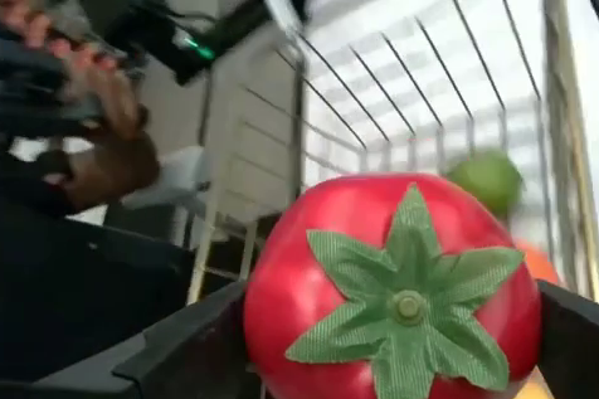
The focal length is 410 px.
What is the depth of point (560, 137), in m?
0.278
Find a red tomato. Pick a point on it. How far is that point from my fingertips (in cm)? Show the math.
Where the fingertips would meet: pixel (390, 298), depth ≈ 10.9 cm
Red tomato: pixel (327, 395), depth ≈ 7.9 cm
Forward = object depth − fingertip depth = 7.9 − 10.9 = -3.0 cm
Right of the fingertips ≈ -1.5 cm
Down from the fingertips ≈ 1.4 cm
Straight-line distance = √(forward² + right² + down²) = √((-3.0)² + (-1.5)² + 1.4²) = 3.6 cm
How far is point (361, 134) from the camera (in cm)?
39.9
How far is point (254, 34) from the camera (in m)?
0.608
